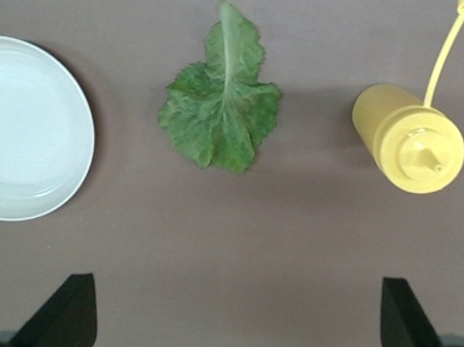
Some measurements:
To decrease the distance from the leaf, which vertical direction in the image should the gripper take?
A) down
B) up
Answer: B
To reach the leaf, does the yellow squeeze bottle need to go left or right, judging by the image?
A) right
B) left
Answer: B
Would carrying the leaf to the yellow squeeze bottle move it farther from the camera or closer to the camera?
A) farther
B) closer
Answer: B
